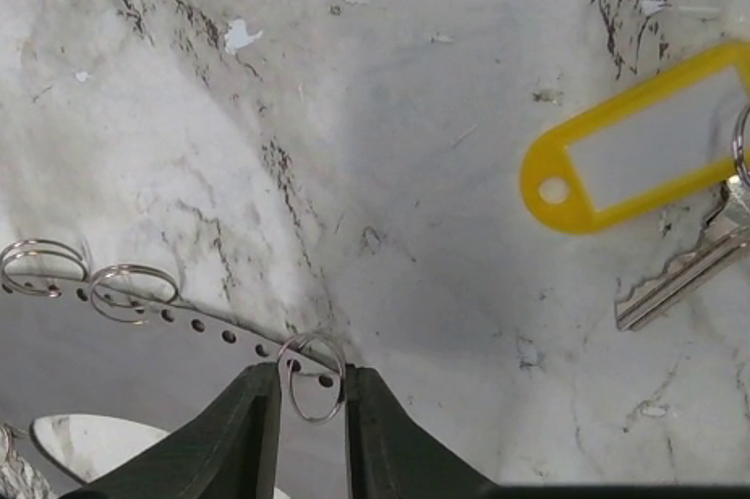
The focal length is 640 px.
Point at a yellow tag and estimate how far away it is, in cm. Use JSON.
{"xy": [650, 148], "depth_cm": 11.6}
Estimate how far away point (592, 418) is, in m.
0.150
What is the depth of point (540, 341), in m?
0.145
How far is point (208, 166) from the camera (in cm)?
15.1
